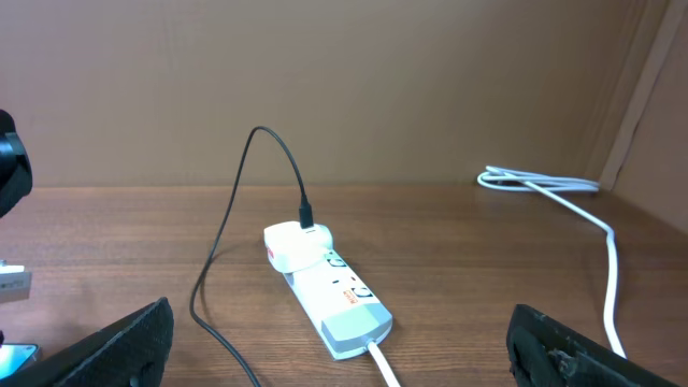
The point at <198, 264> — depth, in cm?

42.2 cm

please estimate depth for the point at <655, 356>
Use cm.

31.6 cm

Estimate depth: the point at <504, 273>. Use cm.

42.2 cm

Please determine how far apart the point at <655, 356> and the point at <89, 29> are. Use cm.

80.5 cm

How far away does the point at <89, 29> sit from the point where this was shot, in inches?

20.6 in

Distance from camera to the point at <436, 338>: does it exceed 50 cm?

no

